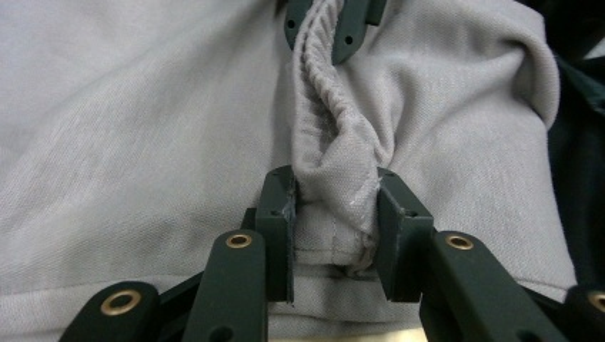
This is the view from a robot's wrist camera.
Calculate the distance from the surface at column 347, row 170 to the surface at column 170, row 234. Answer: ~2.2 inches
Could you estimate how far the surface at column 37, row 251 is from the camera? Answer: ~3.3 inches
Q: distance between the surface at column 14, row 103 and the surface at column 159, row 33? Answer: ~2.3 inches
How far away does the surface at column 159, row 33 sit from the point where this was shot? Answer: ~5.3 inches
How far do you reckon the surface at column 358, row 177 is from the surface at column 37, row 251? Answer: ~3.6 inches
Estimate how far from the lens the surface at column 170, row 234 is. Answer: ~3.6 inches
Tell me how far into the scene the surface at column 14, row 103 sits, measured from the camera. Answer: ~4.2 inches
